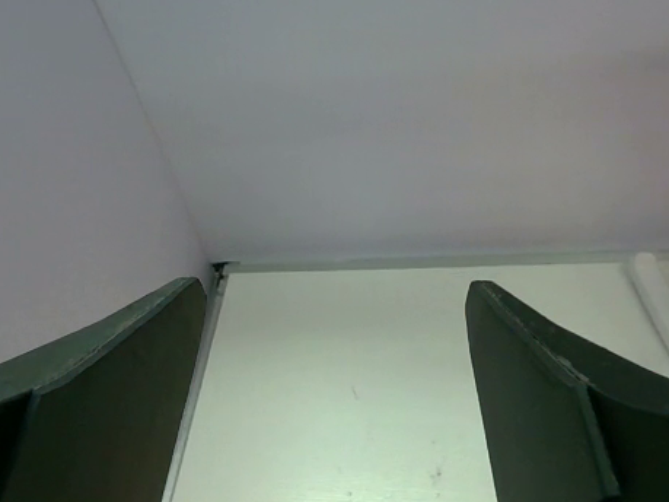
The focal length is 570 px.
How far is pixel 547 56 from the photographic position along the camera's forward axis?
1.911 feet

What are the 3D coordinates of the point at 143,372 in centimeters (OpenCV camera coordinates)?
(-3.6, 2.3, 11.1)

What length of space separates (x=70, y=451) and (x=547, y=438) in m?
0.071

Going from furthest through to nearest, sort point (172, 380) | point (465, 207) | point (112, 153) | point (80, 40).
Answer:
point (465, 207) > point (112, 153) > point (80, 40) > point (172, 380)

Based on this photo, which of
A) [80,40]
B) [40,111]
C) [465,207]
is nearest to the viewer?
[40,111]

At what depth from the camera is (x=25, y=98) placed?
0.467m

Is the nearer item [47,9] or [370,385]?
[47,9]

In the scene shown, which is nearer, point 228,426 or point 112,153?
point 112,153

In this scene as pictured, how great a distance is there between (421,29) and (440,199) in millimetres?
236

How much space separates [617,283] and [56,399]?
0.775 metres

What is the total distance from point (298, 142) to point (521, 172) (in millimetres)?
279

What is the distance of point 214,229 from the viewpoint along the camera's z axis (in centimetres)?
81.9

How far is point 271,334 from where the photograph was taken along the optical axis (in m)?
0.762

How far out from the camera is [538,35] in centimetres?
56.7

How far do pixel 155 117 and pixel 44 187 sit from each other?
222 mm

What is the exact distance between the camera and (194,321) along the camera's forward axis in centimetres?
14.6

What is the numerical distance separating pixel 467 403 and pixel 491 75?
370 mm

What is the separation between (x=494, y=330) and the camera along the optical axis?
0.390 feet

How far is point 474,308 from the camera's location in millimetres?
139

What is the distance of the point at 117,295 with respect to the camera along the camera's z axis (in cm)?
60.3

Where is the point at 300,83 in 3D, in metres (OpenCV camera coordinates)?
(-0.037, -0.188, 0.633)

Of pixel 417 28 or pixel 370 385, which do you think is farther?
pixel 370 385

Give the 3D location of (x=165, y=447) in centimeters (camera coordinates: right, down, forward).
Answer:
(-3.6, 4.2, 12.5)
